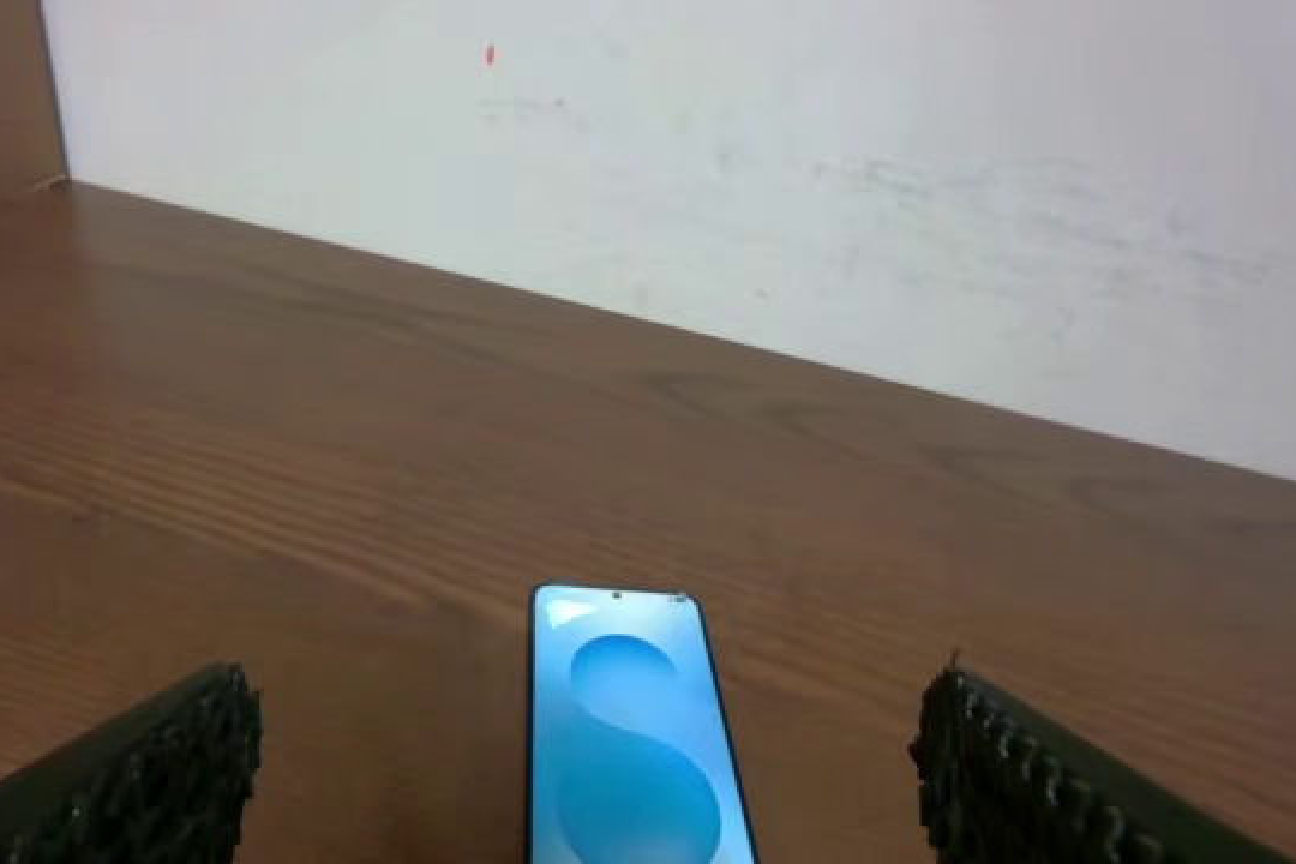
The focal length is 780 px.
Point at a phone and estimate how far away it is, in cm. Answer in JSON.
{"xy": [634, 800], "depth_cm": 26.6}
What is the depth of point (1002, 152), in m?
0.526
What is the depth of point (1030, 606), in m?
0.404
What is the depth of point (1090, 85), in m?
0.497
